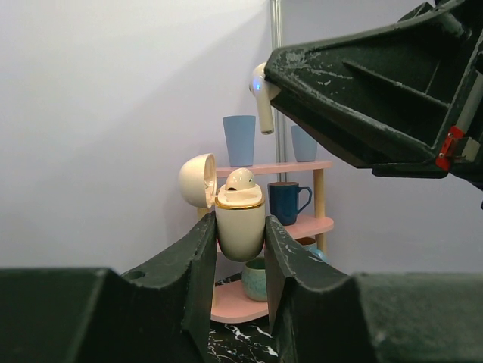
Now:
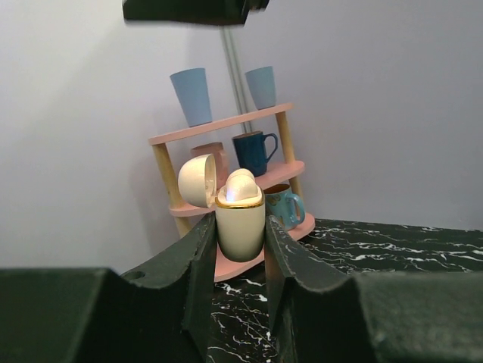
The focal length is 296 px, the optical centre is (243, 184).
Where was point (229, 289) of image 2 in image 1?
[238, 334]
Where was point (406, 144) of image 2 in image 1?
[441, 222]
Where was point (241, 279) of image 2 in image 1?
[252, 326]
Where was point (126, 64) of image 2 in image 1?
[186, 101]
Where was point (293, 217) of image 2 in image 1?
hidden
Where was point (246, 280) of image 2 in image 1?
[256, 327]
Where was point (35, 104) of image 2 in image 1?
[103, 124]
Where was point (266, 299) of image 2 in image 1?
[274, 353]
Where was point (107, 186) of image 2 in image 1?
[145, 207]
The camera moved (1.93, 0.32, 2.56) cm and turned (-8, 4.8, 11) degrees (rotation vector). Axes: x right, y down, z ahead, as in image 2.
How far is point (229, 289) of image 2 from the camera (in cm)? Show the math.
Same point in image 1: (238, 334)
Lens distortion: small
With the camera's turn undone = (238, 334) rotated by (8, -4.8, -11) degrees = (238, 286)
Shift in x = 238 − 229 = 9 px, too small to triangulate
Depth ≈ 65.9 cm
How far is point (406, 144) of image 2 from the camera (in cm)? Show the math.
Same point in image 1: (441, 222)
Lens distortion: small
With the camera's turn undone = (441, 222) rotated by (8, -4.8, -11) degrees = (407, 146)
Shift in y = 146 − 144 = 2 px, too small to triangulate
Depth ≈ 75.4 cm
